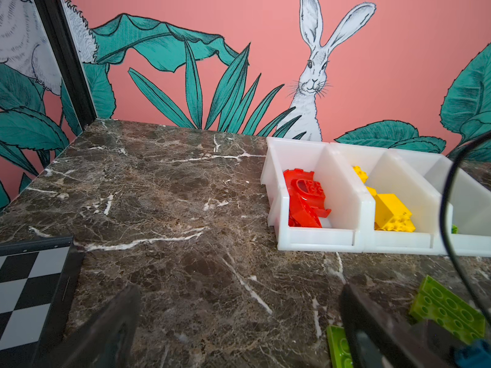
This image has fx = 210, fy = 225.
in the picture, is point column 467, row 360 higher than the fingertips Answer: no
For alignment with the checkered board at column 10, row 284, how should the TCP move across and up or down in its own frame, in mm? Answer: left by 211 mm, down by 83 mm
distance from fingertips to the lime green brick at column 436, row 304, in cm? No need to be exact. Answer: about 32 cm
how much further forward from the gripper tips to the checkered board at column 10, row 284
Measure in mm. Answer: about 72 mm
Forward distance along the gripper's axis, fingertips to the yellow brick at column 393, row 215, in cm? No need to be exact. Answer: about 17 cm
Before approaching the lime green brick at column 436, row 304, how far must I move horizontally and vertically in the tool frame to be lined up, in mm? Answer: right by 255 mm, down by 164 mm
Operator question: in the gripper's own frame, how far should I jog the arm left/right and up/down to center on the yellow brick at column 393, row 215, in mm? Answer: right by 222 mm, down by 85 mm
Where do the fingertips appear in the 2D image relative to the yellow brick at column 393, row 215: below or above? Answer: below
